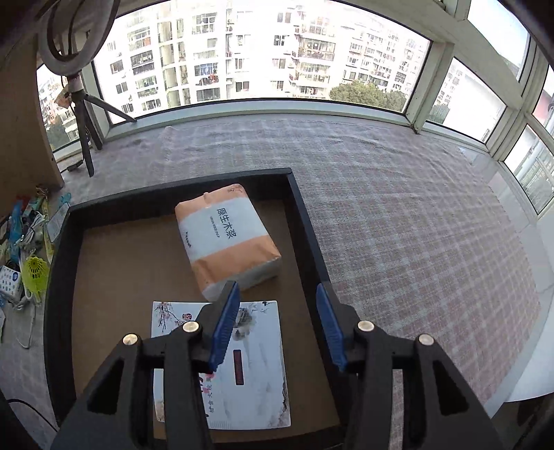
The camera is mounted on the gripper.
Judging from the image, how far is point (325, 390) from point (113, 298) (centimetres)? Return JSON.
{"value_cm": 27.6}

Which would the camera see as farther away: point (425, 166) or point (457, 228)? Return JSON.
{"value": "point (425, 166)"}

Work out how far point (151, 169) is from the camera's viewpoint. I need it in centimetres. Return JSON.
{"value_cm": 32.7}

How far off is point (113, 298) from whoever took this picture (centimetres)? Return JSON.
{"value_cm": 20.2}

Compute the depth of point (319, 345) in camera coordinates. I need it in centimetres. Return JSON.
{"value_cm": 20.0}

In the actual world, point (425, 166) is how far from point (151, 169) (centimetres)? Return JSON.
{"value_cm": 59.5}

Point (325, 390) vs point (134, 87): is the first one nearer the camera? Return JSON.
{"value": true}

